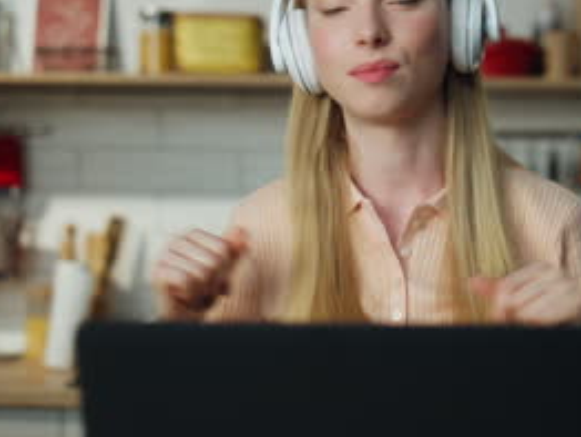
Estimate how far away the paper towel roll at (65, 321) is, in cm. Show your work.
Edges: (75, 259), (63, 370)
Actual size ≈ 27.4 cm
Size in pixels = √((75 - 63)² + (370 - 259)²) = 112 px
Focal length ≈ 1120 px
Depth = focal length × actual size / size in pixels = 1120 × 27.4 / 112 = 274.0 cm
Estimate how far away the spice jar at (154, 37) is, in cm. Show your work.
Edges: (156, 7), (156, 74)
Actual size ≈ 17.0 cm
Size in pixels = 74 - 7 = 67 px
Depth = focal length × actual size / size in pixels = 1120 × 17.0 / 67 = 284.2 cm
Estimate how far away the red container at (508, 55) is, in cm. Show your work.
Edges: (483, 56), (542, 56)
Actual size ≈ 14.6 cm
Size in pixels = 542 - 483 = 59 px
Depth = focal length × actual size / size in pixels = 1120 × 14.6 / 59 = 277.2 cm
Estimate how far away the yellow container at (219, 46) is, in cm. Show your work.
Edges: (172, 43), (264, 43)
Actual size ≈ 23.0 cm
Size in pixels = 264 - 172 = 92 px
Depth = focal length × actual size / size in pixels = 1120 × 23.0 / 92 = 280.0 cm
